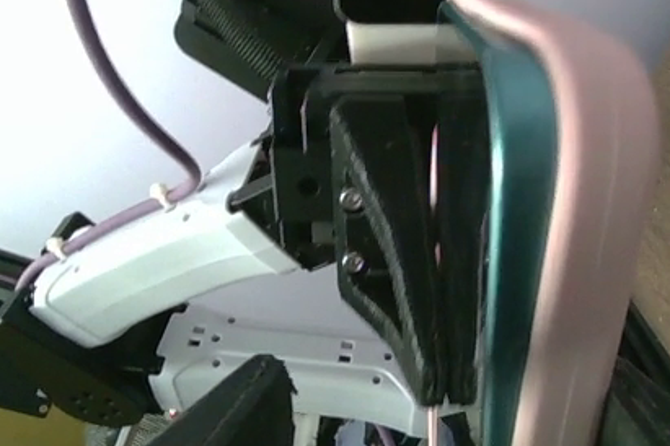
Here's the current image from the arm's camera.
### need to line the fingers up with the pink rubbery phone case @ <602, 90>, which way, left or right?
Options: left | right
right

